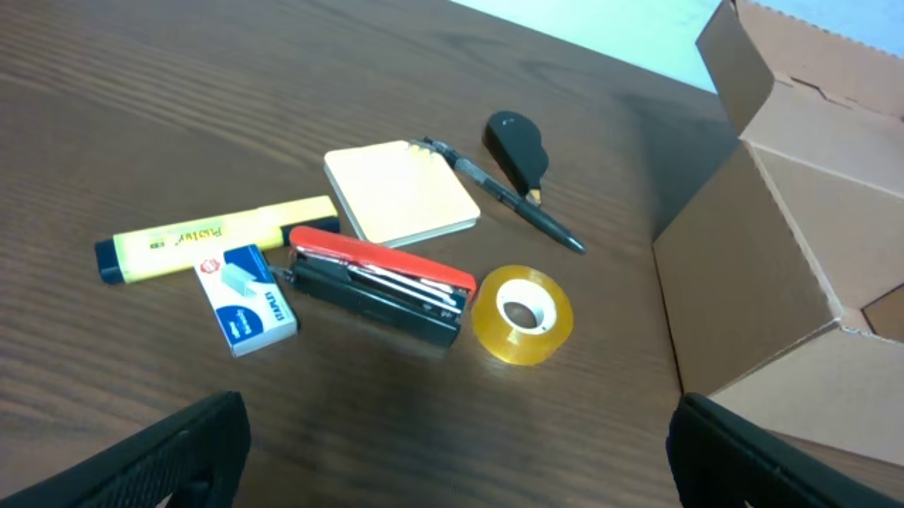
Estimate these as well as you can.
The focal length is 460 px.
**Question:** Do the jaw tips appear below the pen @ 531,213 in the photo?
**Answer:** Yes.

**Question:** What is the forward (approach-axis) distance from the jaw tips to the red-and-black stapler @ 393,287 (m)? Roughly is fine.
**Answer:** Approximately 0.14 m.

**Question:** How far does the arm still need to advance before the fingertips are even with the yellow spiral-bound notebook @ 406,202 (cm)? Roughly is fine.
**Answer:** The yellow spiral-bound notebook @ 406,202 is 21 cm ahead.

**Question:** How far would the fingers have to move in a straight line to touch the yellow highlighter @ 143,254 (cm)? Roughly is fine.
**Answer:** I'd put it at 20 cm.

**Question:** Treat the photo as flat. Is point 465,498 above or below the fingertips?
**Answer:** In the photo, point 465,498 is below the fingertips.

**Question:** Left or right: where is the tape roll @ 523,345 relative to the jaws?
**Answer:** Pretty sure it's right.

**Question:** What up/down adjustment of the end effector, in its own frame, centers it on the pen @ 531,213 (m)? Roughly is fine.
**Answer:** For the arm to point straight at the pen @ 531,213, its up/down shift in the end effector's frame is 0.04 m down.

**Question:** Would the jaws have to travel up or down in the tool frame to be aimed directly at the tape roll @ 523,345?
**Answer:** For pointing at the tape roll @ 523,345, the required vertical shift in the gripper's frame is down.

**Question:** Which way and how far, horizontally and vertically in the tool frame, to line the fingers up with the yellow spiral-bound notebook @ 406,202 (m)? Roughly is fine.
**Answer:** Aligning the claw with the yellow spiral-bound notebook @ 406,202 in the gripper's frame takes 0.03 m to the left and 0.03 m down.

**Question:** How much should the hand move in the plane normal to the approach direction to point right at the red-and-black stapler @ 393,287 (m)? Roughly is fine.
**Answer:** In the gripper's frame, pointing the fingers straight at the red-and-black stapler @ 393,287 calls for a shift of 0.03 m to the left and 0.05 m down.

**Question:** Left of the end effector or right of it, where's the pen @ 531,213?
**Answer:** Right, I think.

